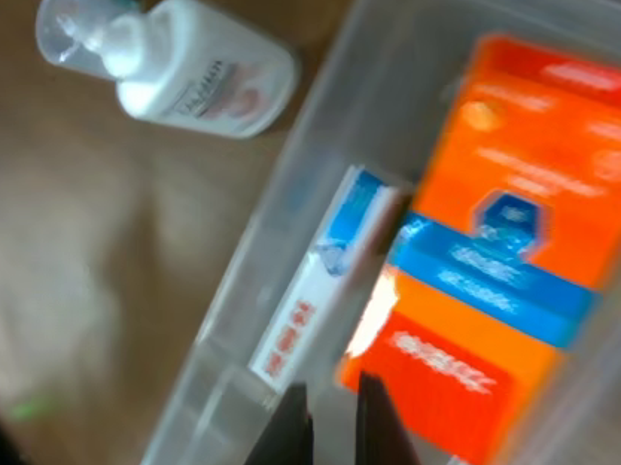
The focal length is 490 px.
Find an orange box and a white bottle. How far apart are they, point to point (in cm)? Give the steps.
Orange box: at (566, 139), depth ≈ 15.6 cm
White bottle: at (206, 72), depth ≈ 23.0 cm
Gap across the image ≈ 14.1 cm
Depth gap = 23.0 - 15.6 = 7.4 cm
Distance = sqrt(gap across the image^2 + depth gap^2) = sqrt(14.1^2 + 7.4^2) = 15.9 cm
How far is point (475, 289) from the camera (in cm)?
17.0
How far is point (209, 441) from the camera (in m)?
0.343
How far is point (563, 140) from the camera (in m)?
0.157
